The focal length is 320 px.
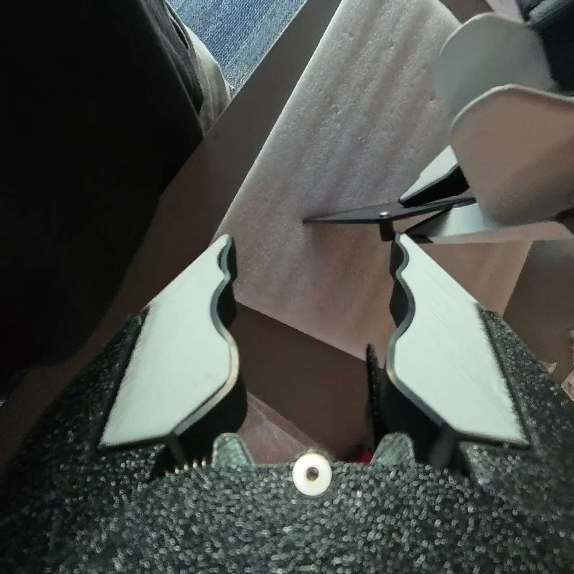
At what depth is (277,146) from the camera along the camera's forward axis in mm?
237

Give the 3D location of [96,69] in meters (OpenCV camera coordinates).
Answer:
(-0.070, -0.081, 0.122)

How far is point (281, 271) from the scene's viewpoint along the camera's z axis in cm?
24.8

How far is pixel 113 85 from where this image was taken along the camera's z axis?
5.27 inches

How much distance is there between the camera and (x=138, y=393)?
7.3 cm

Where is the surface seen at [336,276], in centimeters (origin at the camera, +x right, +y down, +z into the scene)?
(4.2, -1.0, 25.9)

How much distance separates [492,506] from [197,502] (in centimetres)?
4.4

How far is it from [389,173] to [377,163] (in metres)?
0.014

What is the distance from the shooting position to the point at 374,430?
0.284 m

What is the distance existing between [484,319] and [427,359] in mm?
24

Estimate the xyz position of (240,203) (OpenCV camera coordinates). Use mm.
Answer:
(-32, -62, 235)

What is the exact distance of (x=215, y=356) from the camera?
8.0 centimetres

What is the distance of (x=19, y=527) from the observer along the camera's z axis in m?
0.056

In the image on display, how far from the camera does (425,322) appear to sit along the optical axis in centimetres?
8.4

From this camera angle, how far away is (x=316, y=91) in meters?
0.240

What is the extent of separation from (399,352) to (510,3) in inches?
16.13

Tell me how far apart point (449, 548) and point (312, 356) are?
0.220 meters
